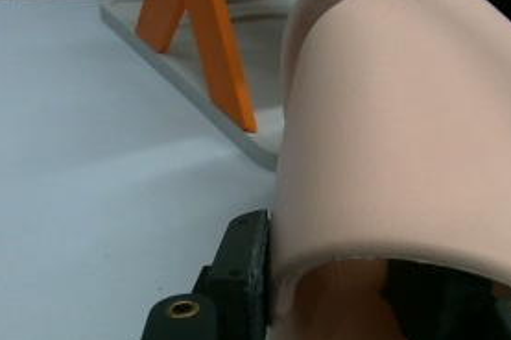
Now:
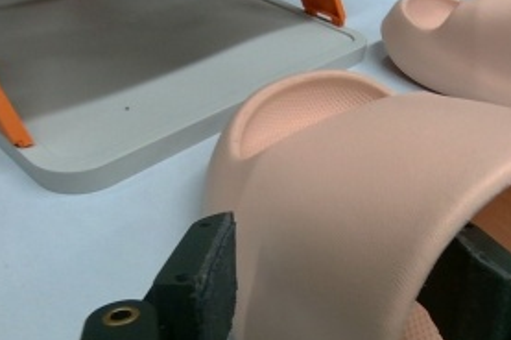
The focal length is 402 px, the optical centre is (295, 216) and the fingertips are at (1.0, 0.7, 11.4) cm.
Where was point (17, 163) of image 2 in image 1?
[236, 144]
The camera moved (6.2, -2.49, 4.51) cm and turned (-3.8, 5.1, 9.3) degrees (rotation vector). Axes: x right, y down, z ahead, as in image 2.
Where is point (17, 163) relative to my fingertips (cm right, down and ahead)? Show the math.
Same point in image 1: (236, 144)
Lens distortion: small
Corrected for the turn = (236, 144) rotated by (3.8, -5.1, -9.3) degrees = (184, 128)
Disparity in x = 184 − 17 = 167 px
Pixels from centre = 184 − 295 = -111 px
Depth = (focal length × move right − pixels from centre × move ahead) / disparity = (402 × 6.2 − (-111) × 4.51) / 167 = (2492.4 − (-500.61)) / 167 = 2993.01 / 167 = 17.9 cm
Right of the camera = (x − centre x) × depth / focal length = (17 − 295) × 17.9 / 402 = -12.4 cm
Down from the camera = (y − centre y) × depth / focal length = (163 − 216) × 17.9 / 402 = -2.4 cm
Offset = (right, down, depth) − fingertips = (-12.4, -2.4, 17.9) − (1.0, 0.7, 11.4) = (-13.4, -3.1, 6.5) cm
Between the fingers? no
